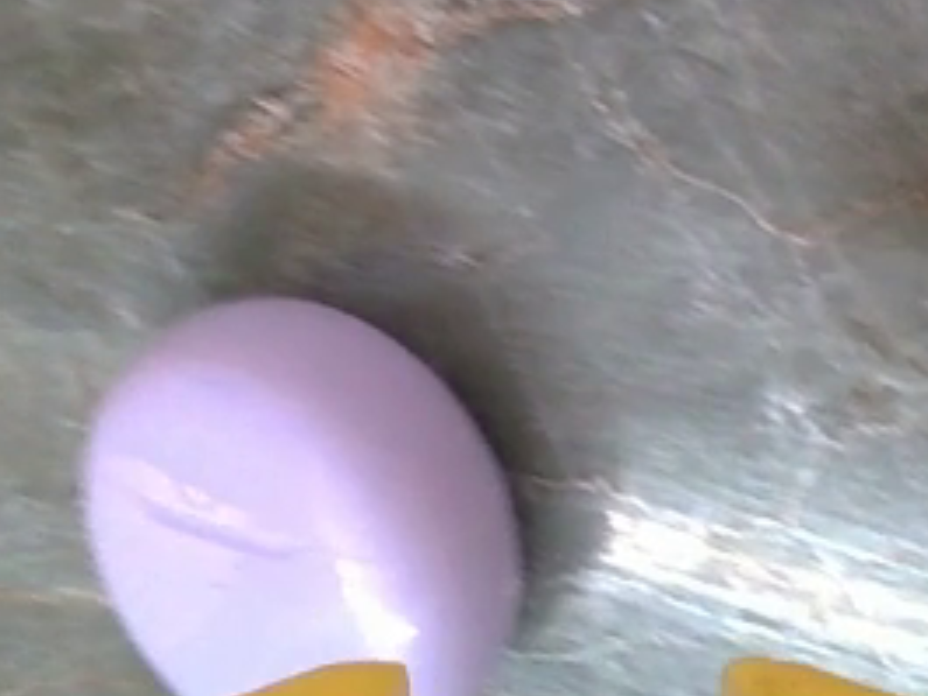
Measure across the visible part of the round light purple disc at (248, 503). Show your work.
Real size: about 4.5 cm
Edge pixels: (85, 476), (517, 549)
Size in the image = sqrt((517 - 85)^2 + (549 - 476)^2) = 438 px
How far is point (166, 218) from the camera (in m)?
0.154
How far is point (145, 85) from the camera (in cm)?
15.0
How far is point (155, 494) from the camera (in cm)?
13.5
